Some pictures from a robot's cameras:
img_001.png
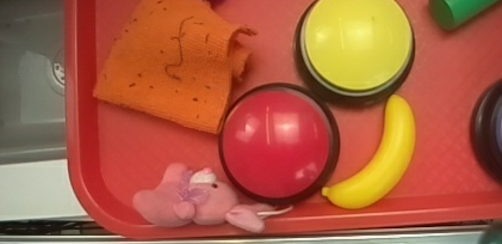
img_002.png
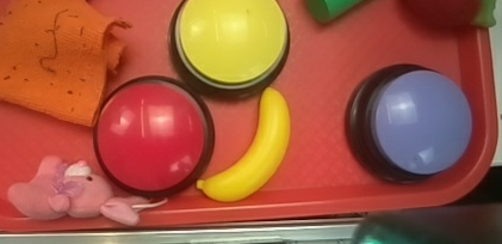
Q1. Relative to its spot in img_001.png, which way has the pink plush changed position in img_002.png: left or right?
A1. left

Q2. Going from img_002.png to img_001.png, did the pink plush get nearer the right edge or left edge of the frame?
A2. right edge

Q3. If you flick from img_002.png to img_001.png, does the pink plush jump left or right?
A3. right

